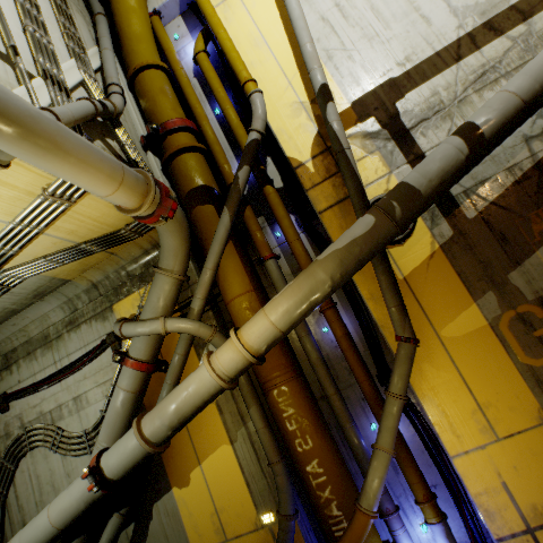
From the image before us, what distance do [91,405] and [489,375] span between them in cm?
676

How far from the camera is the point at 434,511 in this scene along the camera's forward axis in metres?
4.94

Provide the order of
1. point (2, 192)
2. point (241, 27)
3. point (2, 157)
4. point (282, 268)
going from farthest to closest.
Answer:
point (241, 27) > point (282, 268) > point (2, 192) > point (2, 157)

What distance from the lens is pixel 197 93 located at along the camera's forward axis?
306 inches

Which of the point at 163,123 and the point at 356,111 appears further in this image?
the point at 163,123

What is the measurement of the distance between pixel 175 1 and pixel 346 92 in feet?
15.5

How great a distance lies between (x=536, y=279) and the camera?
197 inches

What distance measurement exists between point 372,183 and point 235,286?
278 cm

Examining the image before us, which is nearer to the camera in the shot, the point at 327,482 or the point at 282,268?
the point at 327,482

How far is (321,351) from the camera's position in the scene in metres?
6.13

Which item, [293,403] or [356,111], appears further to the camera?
[356,111]

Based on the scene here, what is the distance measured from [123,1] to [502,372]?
31.4 feet

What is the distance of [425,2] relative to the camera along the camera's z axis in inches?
241

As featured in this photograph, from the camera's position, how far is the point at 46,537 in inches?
208

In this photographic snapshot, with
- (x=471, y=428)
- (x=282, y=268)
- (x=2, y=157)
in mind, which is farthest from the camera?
(x=282, y=268)

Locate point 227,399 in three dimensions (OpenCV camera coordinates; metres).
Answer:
(-0.74, 2.16, 6.01)

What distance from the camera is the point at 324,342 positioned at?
6.14m

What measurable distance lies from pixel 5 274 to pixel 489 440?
294 inches

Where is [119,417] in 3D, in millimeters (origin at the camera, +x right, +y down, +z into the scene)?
(-2464, 2374, 5753)

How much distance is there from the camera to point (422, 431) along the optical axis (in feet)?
18.0

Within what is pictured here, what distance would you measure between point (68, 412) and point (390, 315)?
20.6 feet

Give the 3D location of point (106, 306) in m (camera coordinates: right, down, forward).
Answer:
(-3.25, 0.69, 7.04)

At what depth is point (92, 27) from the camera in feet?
25.7
